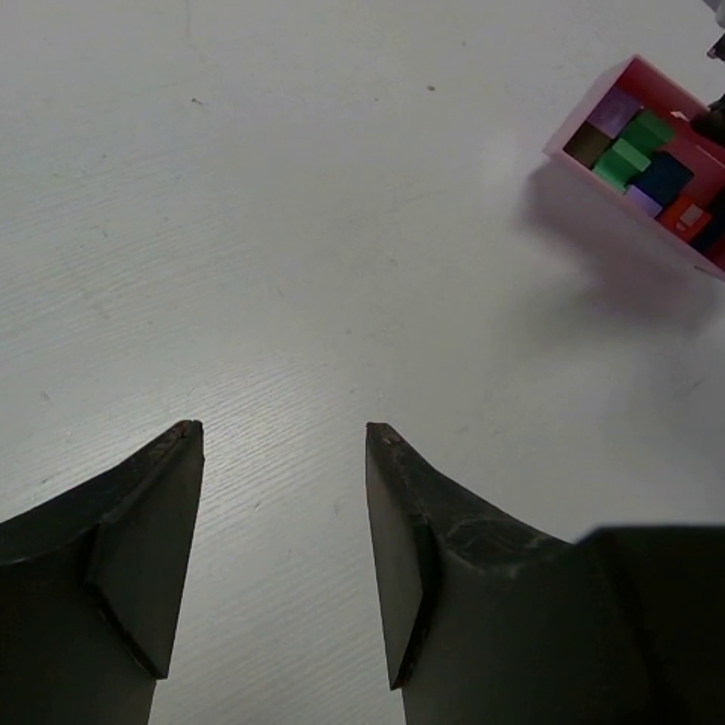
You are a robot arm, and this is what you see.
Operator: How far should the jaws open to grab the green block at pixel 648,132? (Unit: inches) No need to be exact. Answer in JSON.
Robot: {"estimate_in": 1}
